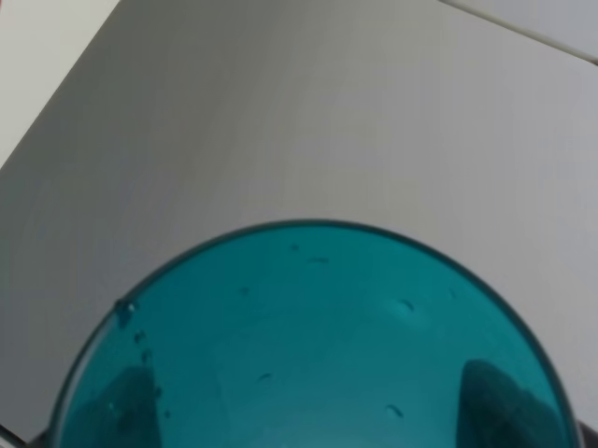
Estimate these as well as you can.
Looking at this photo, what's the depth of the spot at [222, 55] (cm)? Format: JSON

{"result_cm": 38}

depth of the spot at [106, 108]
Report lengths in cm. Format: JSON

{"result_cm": 38}

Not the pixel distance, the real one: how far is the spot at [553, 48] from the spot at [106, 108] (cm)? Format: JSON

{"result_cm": 30}

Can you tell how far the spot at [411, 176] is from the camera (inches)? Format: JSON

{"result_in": 14}

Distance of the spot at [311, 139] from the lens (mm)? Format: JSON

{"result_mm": 370}

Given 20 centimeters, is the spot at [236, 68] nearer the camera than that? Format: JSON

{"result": false}

